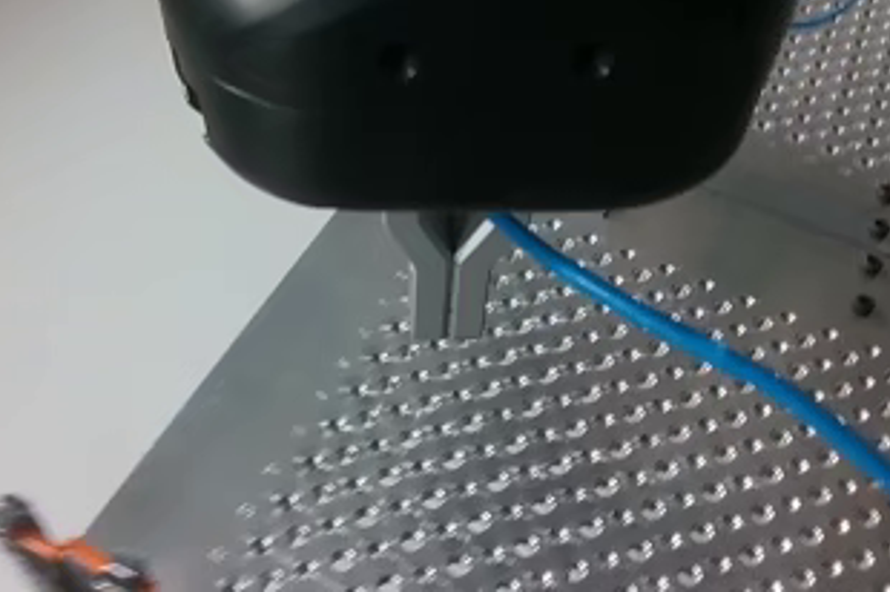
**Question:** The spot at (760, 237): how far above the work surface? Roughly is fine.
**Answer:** 0 cm

